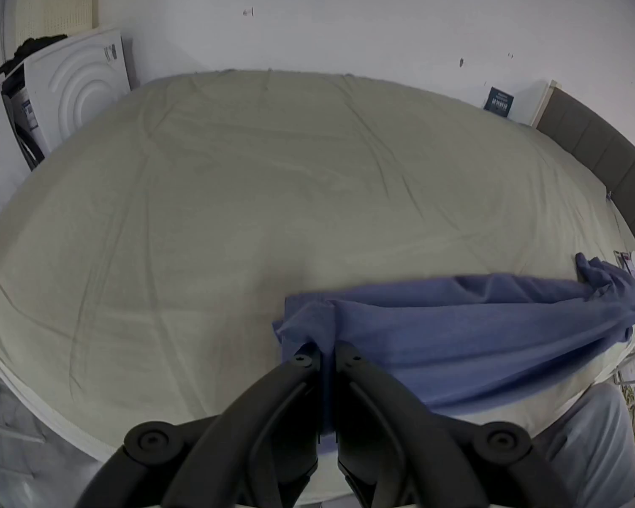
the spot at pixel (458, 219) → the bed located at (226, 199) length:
30.0 cm
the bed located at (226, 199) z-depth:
27.1 cm
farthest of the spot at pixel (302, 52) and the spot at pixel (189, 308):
the spot at pixel (302, 52)
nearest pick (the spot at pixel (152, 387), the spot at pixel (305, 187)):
the spot at pixel (152, 387)
